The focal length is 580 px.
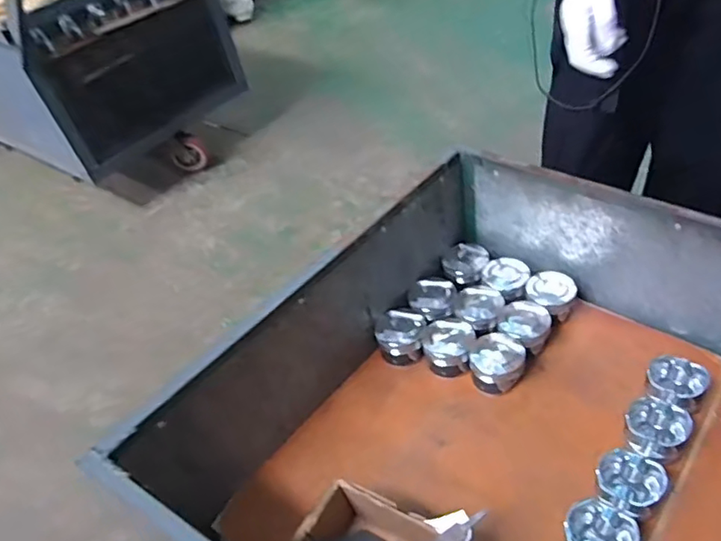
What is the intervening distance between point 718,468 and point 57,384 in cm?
156.7

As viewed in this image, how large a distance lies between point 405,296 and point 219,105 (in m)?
1.74

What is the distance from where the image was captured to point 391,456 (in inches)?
31.63

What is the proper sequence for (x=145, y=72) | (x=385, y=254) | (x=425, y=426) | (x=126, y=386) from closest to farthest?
(x=425, y=426), (x=385, y=254), (x=126, y=386), (x=145, y=72)

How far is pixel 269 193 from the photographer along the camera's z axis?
86.14 inches

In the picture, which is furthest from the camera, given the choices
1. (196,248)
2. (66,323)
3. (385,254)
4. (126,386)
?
(196,248)

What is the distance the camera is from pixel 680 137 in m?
1.12

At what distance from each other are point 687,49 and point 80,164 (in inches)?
68.82

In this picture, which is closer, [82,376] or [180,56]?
[82,376]

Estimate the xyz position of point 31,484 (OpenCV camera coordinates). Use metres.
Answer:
(-0.758, 0.509, 1.432)

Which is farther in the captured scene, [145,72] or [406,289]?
[145,72]

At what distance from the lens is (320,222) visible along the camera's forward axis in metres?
2.00

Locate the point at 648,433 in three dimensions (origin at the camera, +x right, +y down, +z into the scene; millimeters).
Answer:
(397, 223, 727)

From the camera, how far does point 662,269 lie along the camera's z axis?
33.42 inches

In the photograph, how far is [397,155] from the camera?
2175mm

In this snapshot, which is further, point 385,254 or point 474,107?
point 474,107

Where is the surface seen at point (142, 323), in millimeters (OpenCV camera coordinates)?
(-604, 162, 1744)

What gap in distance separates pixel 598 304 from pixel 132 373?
1216 millimetres

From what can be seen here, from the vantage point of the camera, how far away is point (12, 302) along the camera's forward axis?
1905 mm

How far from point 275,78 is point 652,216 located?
7.321 ft

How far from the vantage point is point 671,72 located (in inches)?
41.65

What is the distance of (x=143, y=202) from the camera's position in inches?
87.99

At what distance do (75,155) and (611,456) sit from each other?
184.0 cm
